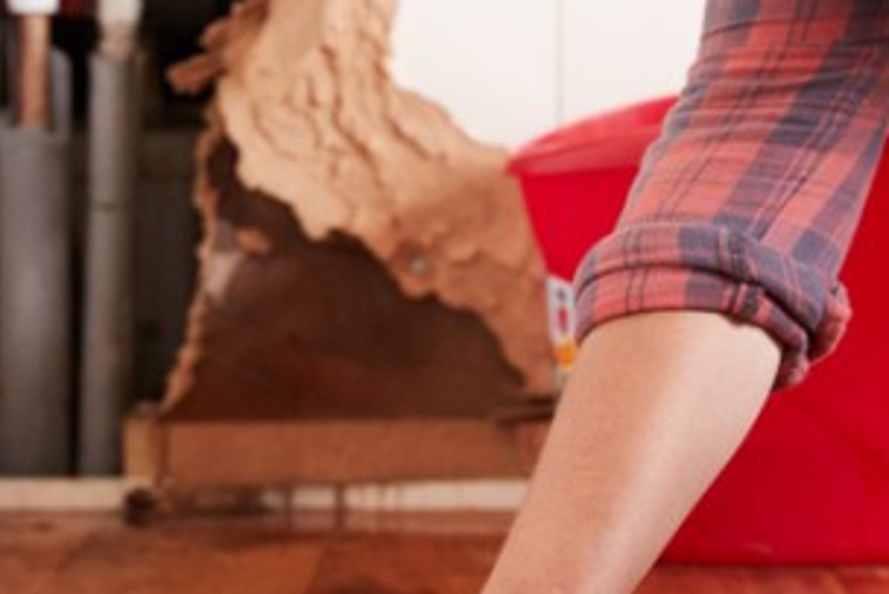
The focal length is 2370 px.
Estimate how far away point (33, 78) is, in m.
2.59
